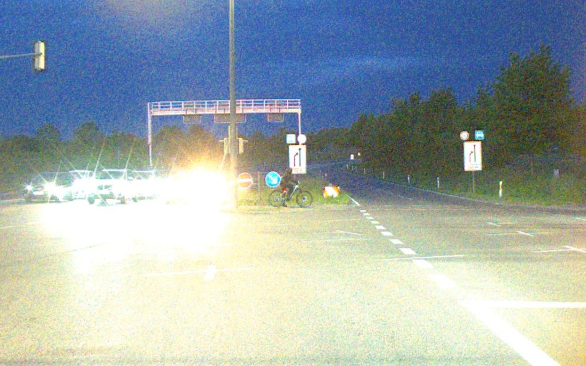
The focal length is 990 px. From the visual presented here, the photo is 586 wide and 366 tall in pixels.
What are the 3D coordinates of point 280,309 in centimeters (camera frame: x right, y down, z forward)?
(-14, 138, 1141)

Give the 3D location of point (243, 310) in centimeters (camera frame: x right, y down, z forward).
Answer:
(-56, 140, 1154)

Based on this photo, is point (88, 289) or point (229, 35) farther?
point (229, 35)

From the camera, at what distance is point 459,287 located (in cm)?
1378

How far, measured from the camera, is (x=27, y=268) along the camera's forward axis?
1648 cm

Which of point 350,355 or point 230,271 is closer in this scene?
point 350,355

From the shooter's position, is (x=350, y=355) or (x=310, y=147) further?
(x=310, y=147)

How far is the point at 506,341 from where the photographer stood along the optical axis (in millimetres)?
9196

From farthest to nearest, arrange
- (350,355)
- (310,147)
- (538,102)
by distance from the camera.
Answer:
1. (310,147)
2. (538,102)
3. (350,355)

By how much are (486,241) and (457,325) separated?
13828mm

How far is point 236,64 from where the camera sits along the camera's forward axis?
4235cm

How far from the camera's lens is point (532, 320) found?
1058 centimetres

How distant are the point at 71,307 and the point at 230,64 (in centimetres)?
3132

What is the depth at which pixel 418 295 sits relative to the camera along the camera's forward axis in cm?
1268

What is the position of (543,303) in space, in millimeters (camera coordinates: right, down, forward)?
(3045, 1400, 11926)

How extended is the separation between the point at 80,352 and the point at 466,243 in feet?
50.6

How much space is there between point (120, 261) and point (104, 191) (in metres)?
31.7

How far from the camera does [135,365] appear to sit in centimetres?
810

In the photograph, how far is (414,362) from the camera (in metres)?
8.16

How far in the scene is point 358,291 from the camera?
521 inches

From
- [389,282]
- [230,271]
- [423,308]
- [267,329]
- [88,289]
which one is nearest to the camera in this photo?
[267,329]

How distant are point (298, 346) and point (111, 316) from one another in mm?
2692

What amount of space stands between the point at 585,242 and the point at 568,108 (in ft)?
155
